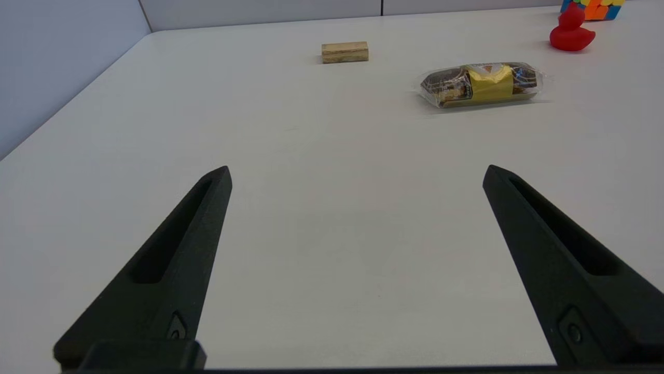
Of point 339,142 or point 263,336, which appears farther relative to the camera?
point 339,142

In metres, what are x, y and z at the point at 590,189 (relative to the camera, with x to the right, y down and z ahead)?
(0.186, -0.002, 0.243)

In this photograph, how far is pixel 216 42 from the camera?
0.520 metres

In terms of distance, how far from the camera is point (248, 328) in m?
0.183

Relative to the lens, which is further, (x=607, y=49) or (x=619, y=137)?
(x=607, y=49)

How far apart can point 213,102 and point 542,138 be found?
13.14 inches

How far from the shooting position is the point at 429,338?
0.173 meters

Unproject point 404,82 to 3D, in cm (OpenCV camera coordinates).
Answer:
(7.8, -12.6, 38.4)

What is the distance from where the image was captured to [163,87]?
0.412m

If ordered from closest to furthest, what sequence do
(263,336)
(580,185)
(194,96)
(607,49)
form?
(263,336) → (580,185) → (194,96) → (607,49)

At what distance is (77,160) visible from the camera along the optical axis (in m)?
0.307

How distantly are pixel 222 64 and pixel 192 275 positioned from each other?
436 millimetres

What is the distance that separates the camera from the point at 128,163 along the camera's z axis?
30.0 centimetres

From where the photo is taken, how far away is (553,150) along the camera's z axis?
0.916 ft

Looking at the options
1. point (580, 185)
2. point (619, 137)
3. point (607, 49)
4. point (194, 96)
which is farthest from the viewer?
point (607, 49)

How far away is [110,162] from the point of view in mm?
303

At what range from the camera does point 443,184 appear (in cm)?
25.7

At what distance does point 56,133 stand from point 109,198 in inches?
5.95

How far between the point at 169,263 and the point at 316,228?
0.157m

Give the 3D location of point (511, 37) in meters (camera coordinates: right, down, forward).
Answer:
(0.245, -0.217, 0.468)

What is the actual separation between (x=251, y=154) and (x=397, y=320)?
0.625ft

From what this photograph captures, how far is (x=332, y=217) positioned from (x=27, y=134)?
1.147 feet

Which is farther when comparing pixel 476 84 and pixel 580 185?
pixel 476 84
